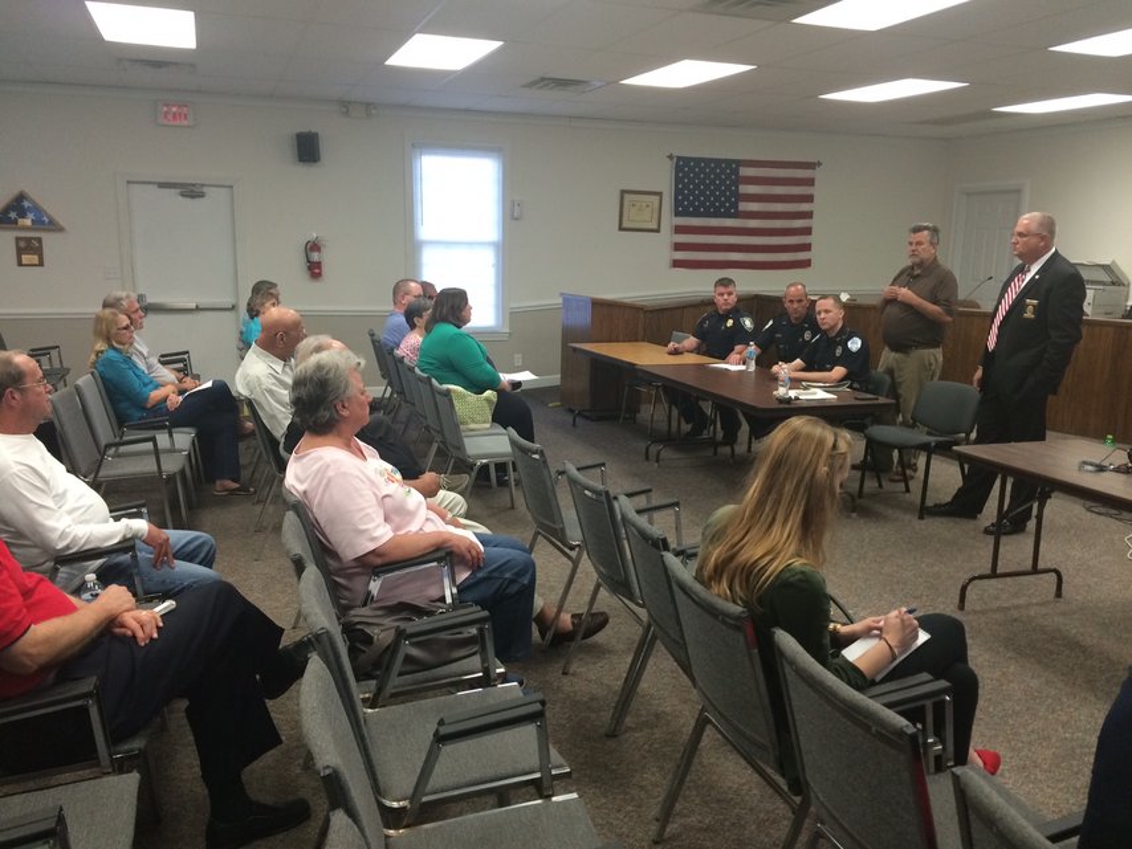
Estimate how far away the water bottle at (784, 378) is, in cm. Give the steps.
Endpoints: (784, 363), (783, 398)
Real span ≈ 21.8 cm
Span in the image = √((784 - 783)² + (398 - 363)²) = 35 px
Focal length ≈ 860 px
Depth = focal length × real span / span in the image = 860 × 21.8 / 35 = 535.7 cm
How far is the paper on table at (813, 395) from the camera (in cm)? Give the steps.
Endpoints: (789, 395), (837, 396)
Real span ≈ 29.0 cm
Span in the image = √((837 - 789)² + (396 - 395)²) = 48 px
Depth = focal length × real span / span in the image = 860 × 29.0 / 48 = 519.6 cm
